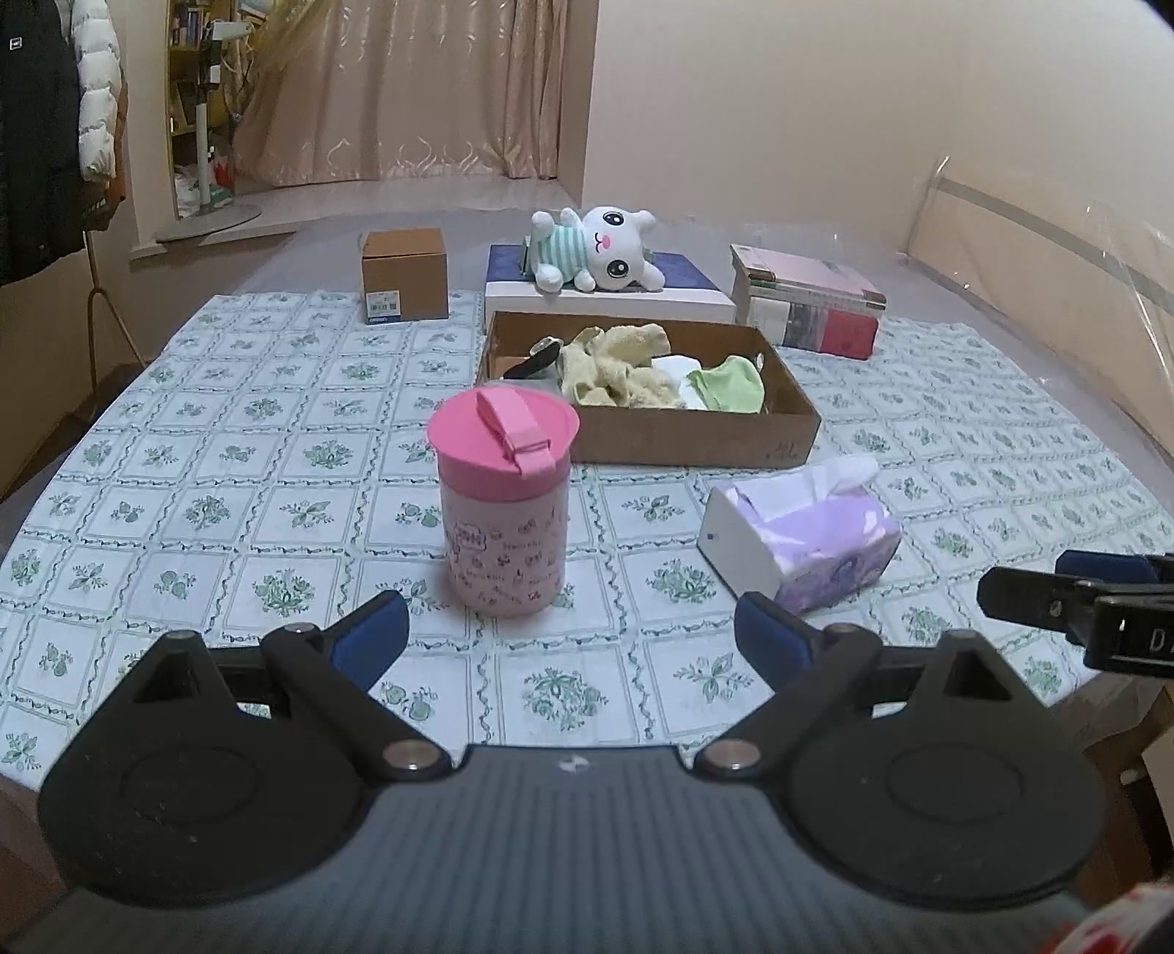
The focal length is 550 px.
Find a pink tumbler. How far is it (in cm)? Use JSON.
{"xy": [503, 442], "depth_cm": 30.3}
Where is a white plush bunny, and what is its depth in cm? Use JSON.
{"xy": [596, 249], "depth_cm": 69.9}
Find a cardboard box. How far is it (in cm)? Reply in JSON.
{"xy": [405, 266], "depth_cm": 70.7}
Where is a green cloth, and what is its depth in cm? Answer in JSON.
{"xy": [731, 385], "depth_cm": 57.1}
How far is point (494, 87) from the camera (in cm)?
178.5
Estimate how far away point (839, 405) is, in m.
0.644
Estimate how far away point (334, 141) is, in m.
1.818
